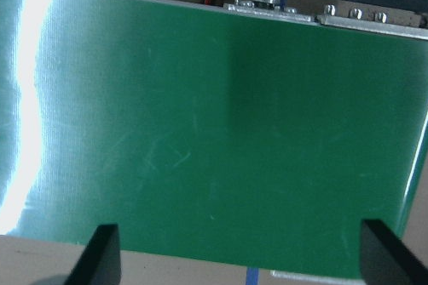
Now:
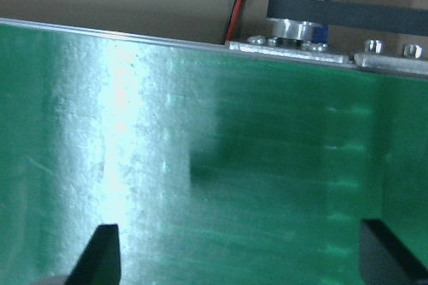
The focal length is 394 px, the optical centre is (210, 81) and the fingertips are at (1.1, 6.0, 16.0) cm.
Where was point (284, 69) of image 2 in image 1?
[269, 25]
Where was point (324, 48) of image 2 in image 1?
[295, 10]
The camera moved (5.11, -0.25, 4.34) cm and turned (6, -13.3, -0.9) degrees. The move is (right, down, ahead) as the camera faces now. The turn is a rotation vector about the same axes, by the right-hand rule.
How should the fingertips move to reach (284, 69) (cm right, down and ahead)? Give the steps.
Match in image 1: (269, 25)
Lens distortion: small
Corrected for the turn = (269, 25) rotated by (-6, 13.3, 0.9) degrees = (367, 66)
Disparity in x = 367 − 284 = 83 px
Pixels from centre = 367 − 210 = 157 px
Depth = (focal length × move right − pixels from centre × move ahead) / disparity = (394 × 5.11 − 157 × 4.34) / 83 = (2013.34 − 681.38) / 83 = 1331.96 / 83 = 16.0 cm
Right of the camera = (x − centre x) × depth / focal length = (284 − 210) × 16.0 / 394 = 3.0 cm
Down from the camera = (y − centre y) × depth / focal length = (69 − 81) × 16.0 / 394 = -0.5 cm
From the fingertips = (right, down, depth) − fingertips = (3.0, -0.5, 16.0) − (1.1, 6.0, 16.0) = (1.9, -6.5, 0.0) cm
Between the fingers? no
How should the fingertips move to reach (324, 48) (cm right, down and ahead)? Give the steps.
Match in image 1: (295, 10)
Lens distortion: small
Corrected for the turn = (295, 10) rotated by (-6, 13.3, 0.9) degrees = (397, 50)
Disparity in x = 397 − 324 = 73 px
Pixels from centre = 397 − 210 = 187 px
Depth = (focal length × move right − pixels from centre × move ahead) / disparity = (394 × 5.11 − 187 × 4.34) / 73 = (2013.34 − 811.58) / 73 = 1201.76 / 73 = 16.5 cm
Right of the camera = (x − centre x) × depth / focal length = (324 − 210) × 16.5 / 394 = 4.8 cm
Down from the camera = (y − centre y) × depth / focal length = (48 − 81) × 16.5 / 394 = -1.4 cm
From the fingertips = (right, down, depth) − fingertips = (4.8, -1.4, 16.5) − (1.1, 6.0, 16.0) = (3.7, -7.4, 0.5) cm
Between the fingers? no
